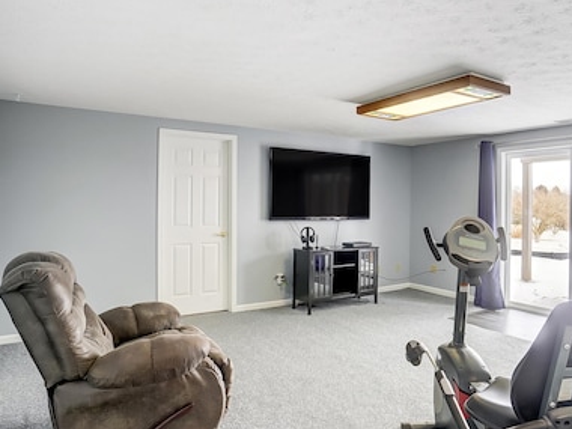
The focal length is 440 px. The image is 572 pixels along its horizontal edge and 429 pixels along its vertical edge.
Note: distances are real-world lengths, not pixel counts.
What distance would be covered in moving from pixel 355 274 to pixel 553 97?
313 cm

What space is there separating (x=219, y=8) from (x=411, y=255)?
538cm

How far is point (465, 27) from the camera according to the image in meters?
2.25

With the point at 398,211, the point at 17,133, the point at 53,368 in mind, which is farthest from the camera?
the point at 398,211

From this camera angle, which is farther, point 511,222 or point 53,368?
point 511,222

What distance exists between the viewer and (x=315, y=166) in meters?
5.83

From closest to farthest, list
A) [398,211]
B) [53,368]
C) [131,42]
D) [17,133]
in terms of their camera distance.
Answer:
[53,368], [131,42], [17,133], [398,211]

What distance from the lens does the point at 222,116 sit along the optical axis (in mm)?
4860

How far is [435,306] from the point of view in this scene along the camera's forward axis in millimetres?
5478

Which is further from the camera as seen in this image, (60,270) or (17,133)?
(17,133)

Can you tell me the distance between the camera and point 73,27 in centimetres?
257

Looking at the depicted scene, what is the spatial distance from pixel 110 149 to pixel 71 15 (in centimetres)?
253

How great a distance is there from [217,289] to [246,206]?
1.05m

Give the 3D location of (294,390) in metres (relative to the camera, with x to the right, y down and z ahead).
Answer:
(0.07, 1.23, 3.09)

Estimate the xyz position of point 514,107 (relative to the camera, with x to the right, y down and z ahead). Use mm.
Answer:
(2137, -1000, 3885)

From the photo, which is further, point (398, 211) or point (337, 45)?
point (398, 211)

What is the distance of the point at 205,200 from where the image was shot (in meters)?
5.36

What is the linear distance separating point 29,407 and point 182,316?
2179 mm

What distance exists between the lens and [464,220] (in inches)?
85.4

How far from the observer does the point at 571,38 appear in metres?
2.29

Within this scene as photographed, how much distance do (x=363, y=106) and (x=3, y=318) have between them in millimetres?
3784

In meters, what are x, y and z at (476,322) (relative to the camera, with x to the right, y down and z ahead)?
(2.12, 1.21, 4.65)

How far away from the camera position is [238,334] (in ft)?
14.7
